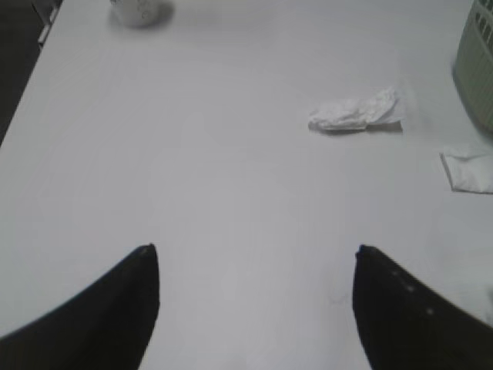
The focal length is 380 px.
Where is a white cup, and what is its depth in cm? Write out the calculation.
Position in the image: (134, 13)
Endpoints: (115, 13), (158, 13)
Size in pixels = 158 − 115 = 43 px
Real size ≈ 5.5 cm
Distance = focal length × real size / size in pixels = 380 × 5.5 / 43 = 48.6 cm
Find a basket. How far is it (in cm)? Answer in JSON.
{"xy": [473, 71], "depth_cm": 41.0}
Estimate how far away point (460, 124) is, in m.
0.425
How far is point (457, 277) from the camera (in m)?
0.334
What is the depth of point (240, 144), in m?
0.411
